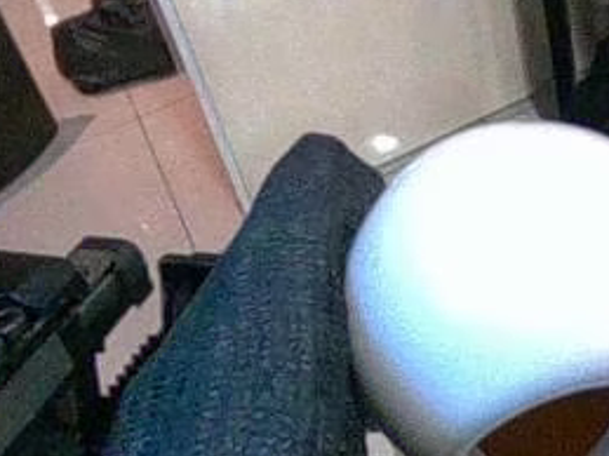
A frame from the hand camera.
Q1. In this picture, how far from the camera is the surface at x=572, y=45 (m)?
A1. roughly 1.481 metres

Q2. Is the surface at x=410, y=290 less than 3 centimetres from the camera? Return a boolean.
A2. false

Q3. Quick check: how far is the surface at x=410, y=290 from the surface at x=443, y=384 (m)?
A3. roughly 0.007 metres

